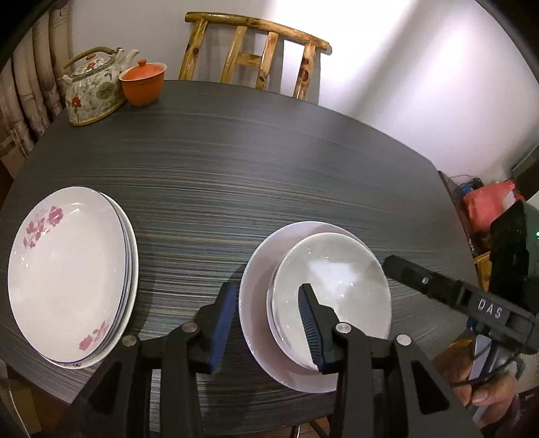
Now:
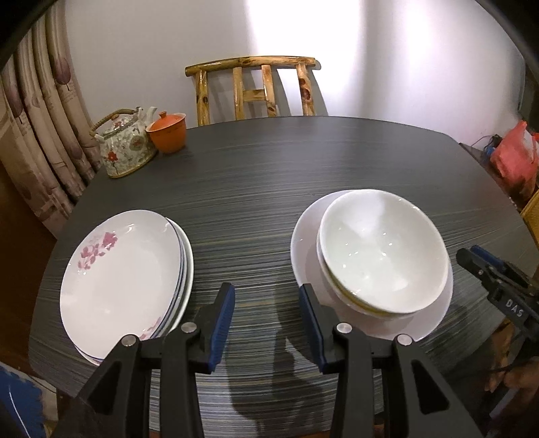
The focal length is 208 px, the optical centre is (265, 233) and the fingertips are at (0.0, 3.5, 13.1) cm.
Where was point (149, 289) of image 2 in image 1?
[93, 282]
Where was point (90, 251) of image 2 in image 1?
[35, 227]
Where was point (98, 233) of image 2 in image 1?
[44, 207]
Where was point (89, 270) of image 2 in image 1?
[34, 248]
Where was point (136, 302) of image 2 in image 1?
[82, 294]
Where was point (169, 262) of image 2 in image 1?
[113, 255]
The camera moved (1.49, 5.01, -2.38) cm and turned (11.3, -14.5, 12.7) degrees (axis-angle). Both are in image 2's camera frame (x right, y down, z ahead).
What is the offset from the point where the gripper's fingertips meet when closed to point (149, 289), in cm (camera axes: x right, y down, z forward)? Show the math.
Match in image 1: (93, 282)
Lens distortion: too large to triangulate
Estimated depth ~ 18.9 cm
Right of the camera ~ -12.4 cm
Down from the camera ~ 6.0 cm
Offset = (right, down, depth) - fingertips = (-12.4, 6.0, 18.9) - (0.0, 3.5, 13.1) = (-12.4, 2.5, 5.8) cm
Between the fingers? no
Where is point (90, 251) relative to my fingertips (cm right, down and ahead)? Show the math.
Match in image 1: (35, 227)
Lens distortion: too large to triangulate
Estimated depth ~ 19.0 cm
Right of the camera ~ -22.0 cm
Down from the camera ~ 2.3 cm
Offset = (right, down, depth) - fingertips = (-22.0, 2.3, 19.0) - (0.0, 3.5, 13.1) = (-22.0, -1.2, 5.9) cm
Between the fingers? no
